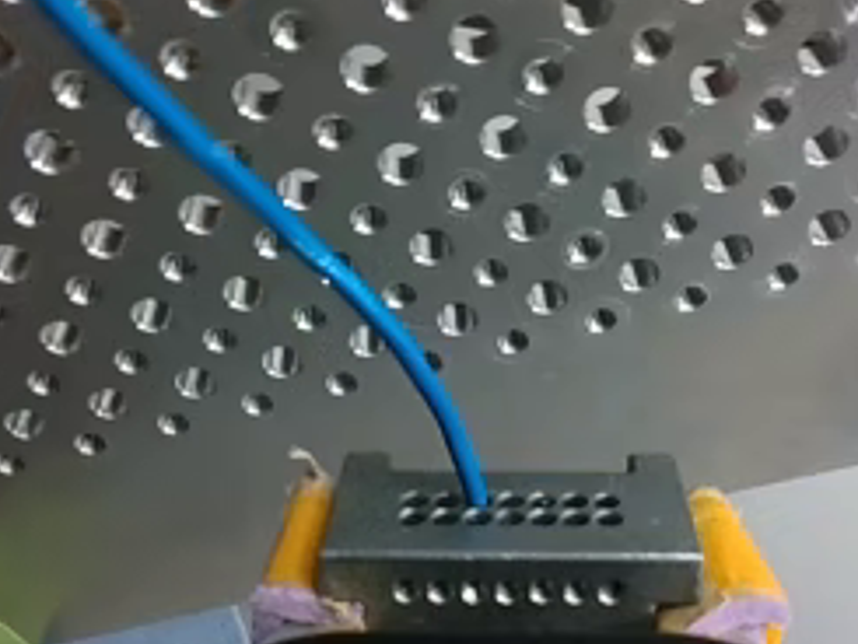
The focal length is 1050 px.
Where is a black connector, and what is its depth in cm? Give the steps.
Position in the image: (506, 565)
Endpoints: (323, 544), (698, 544)
Apparent size = 698 - 323 = 375 px
Real size ≈ 4.0 cm
Distance = focal length × real size / apparent size = 1050 × 4.0 / 375 = 11.2 cm
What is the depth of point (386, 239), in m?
0.212
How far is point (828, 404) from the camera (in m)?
0.255
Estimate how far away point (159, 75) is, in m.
0.185
